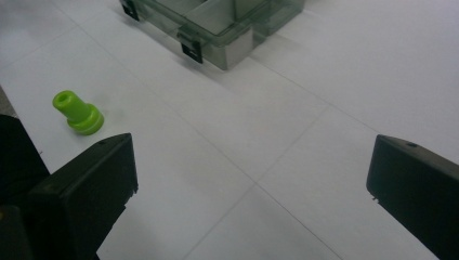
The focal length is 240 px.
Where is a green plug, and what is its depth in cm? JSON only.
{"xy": [84, 117], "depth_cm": 19.7}
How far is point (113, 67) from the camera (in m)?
0.252
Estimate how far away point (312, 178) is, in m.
0.167
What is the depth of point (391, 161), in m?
0.079
